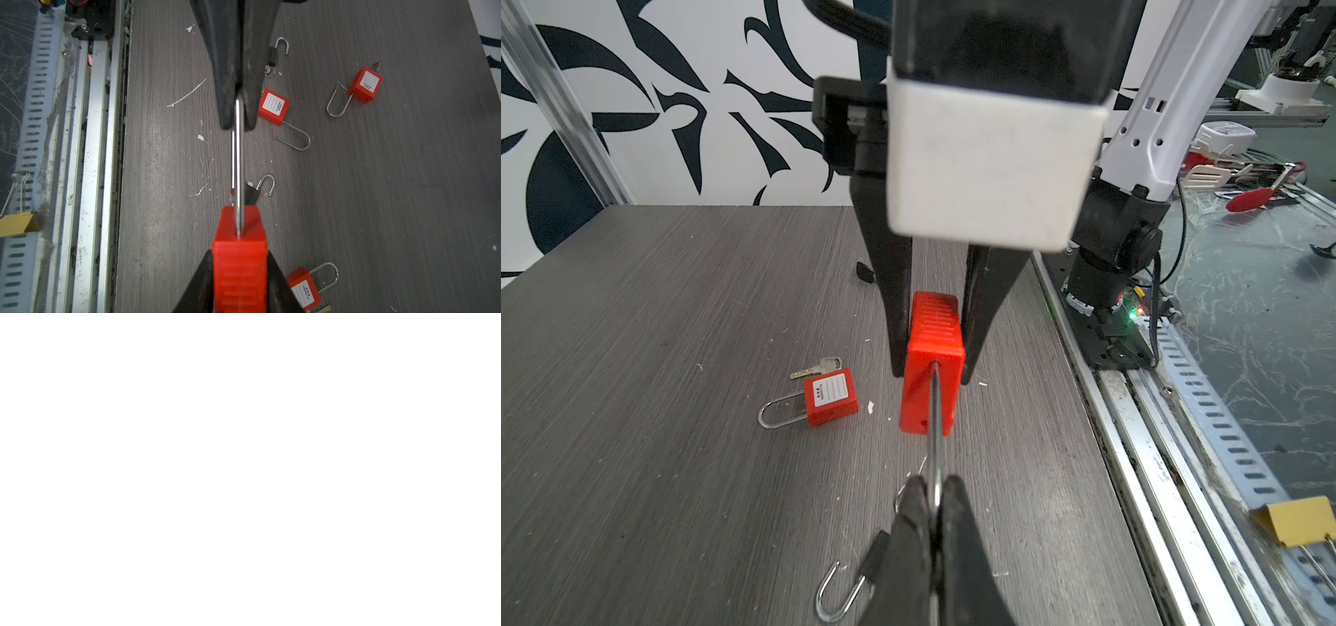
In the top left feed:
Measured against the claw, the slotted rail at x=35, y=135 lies left.
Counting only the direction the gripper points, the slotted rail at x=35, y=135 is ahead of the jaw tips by 0.183 meters.
